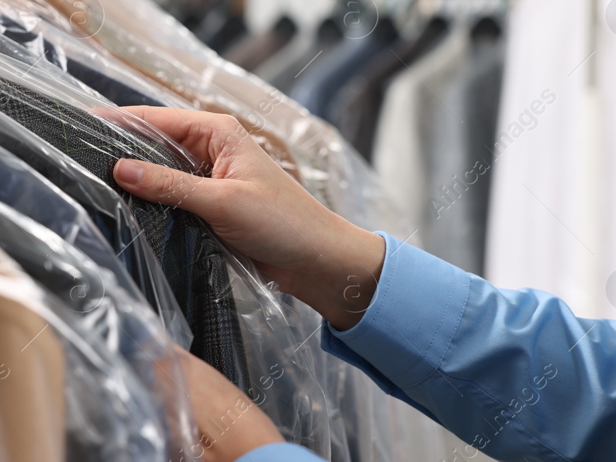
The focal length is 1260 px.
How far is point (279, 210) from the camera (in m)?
0.756
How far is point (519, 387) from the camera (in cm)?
80.4
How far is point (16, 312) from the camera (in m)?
0.543
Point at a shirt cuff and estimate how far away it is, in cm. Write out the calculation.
Location: (404, 319)
Opposite edges: (369, 374), (442, 260)
Span in pixels = √((442 - 369)² + (374 - 260)²) = 135 px
Physical span ≈ 8.5 cm
Distance from the camera = focal length × physical span / span in pixels = 1260 × 8.5 / 135 = 79.3 cm
